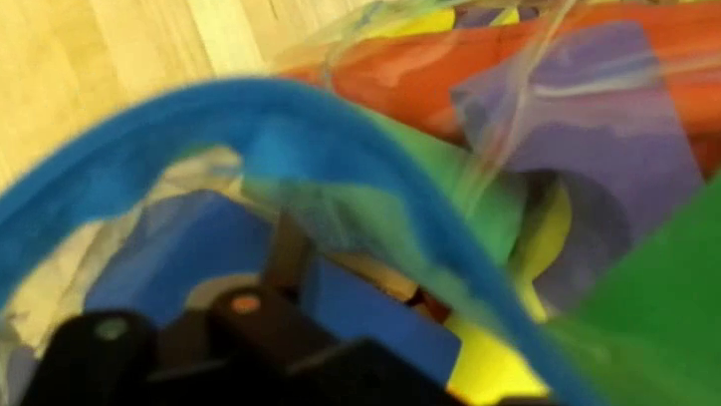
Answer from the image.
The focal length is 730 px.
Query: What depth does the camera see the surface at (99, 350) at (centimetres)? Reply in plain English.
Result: The camera sees the surface at (99, 350) at a depth of 10.2 centimetres.
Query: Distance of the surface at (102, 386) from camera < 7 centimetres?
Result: No.
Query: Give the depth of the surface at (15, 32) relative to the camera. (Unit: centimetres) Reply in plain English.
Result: From the viewpoint of this photo, the surface at (15, 32) is 39.9 centimetres away.
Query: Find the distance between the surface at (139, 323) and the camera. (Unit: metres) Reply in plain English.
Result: Looking through the camera, the surface at (139, 323) is about 0.109 metres away.
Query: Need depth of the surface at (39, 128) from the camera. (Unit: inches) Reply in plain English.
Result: In camera coordinates, the surface at (39, 128) has a depth of 16.0 inches.
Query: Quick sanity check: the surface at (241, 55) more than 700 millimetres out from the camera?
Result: No.
